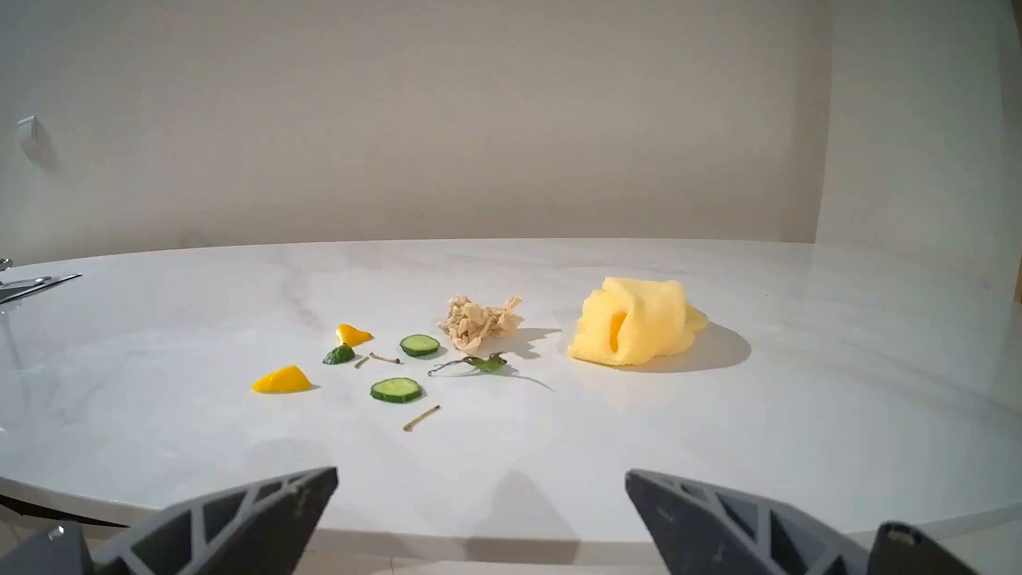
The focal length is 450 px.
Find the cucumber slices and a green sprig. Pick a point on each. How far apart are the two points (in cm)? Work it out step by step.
Cucumber slices: at (396, 389), depth ≈ 25.1 cm
Green sprig: at (481, 364), depth ≈ 28.8 cm
Difference in the image plane ≈ 5.0 cm
Depth difference = 28.8 - 25.1 = 3.7 cm
Distance = √(difference in the image plane² + depth difference²) = √(5.0² + 3.7²) = 6.2 cm
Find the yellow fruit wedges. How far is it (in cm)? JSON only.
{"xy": [282, 379], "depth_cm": 26.2}
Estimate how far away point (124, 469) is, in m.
0.182
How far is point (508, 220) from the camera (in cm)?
107.5
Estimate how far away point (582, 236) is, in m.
1.088
